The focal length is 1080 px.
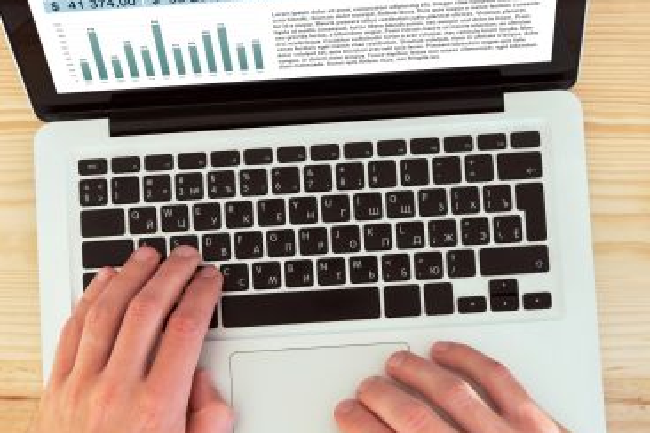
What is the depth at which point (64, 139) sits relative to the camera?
0.94 metres

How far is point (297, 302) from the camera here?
2.94ft

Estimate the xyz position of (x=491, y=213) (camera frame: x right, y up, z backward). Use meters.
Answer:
(0.14, 0.00, -0.90)

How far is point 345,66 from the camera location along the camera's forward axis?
0.90 meters

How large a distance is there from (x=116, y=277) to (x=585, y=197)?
0.40 meters

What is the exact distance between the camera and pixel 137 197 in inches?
36.4

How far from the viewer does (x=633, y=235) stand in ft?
3.05

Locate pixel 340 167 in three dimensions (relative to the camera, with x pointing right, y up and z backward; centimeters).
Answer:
(1, 4, -91)

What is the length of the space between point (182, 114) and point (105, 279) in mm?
155

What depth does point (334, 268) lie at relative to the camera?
90 cm

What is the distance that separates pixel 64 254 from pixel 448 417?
1.16 ft

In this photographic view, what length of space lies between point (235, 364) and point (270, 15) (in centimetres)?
29

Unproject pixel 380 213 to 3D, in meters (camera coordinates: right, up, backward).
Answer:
(0.05, 0.00, -0.90)

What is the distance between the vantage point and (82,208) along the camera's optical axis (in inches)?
36.5

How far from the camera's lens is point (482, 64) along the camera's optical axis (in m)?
0.90

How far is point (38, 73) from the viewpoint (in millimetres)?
905

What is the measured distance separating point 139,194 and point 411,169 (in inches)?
9.1

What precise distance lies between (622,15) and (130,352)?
0.52m
